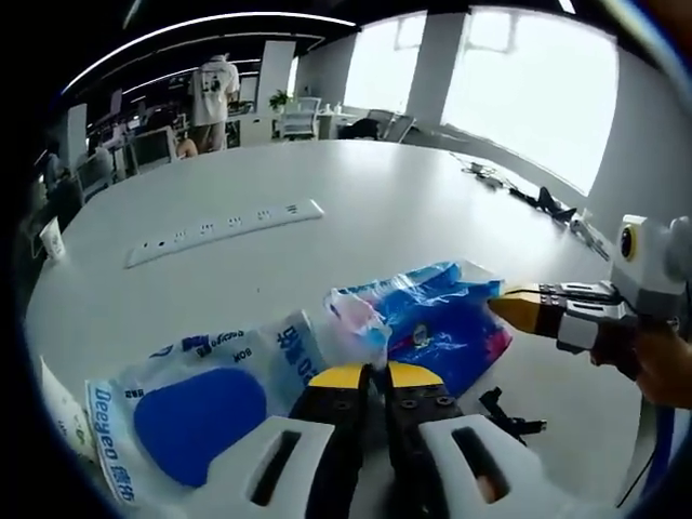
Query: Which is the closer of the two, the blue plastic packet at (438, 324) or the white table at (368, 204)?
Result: the blue plastic packet
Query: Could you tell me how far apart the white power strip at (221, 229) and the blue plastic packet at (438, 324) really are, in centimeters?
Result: about 27.4 centimeters
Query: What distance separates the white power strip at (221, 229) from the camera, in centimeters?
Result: about 25.0 centimeters
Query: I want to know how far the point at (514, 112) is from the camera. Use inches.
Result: about 56.1 inches
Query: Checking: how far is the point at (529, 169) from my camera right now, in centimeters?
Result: about 148.9 centimeters
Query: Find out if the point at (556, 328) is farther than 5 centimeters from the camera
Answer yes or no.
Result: yes
